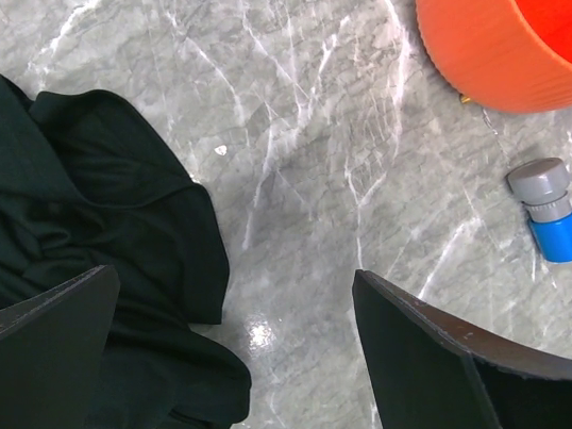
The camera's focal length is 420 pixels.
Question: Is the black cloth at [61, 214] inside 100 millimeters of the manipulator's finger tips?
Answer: no

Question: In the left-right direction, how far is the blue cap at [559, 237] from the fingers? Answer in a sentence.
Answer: Seen from the wrist camera, the blue cap at [559, 237] is offset from the fingertips by 212 millimeters to the right.

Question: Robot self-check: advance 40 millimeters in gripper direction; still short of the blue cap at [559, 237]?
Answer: yes

